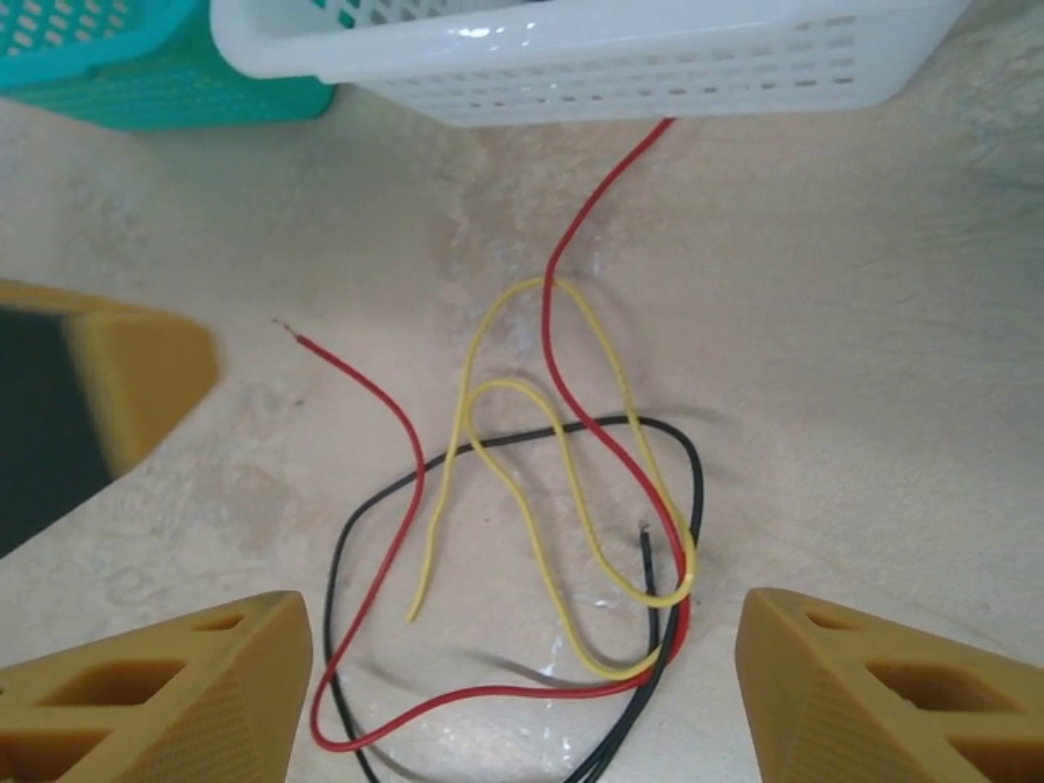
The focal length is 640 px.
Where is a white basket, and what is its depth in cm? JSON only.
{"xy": [462, 61], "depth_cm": 18.1}
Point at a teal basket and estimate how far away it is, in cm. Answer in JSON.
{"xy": [115, 64], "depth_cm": 25.7}
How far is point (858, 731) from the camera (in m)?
0.06
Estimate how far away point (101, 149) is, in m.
0.44
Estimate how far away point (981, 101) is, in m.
0.21
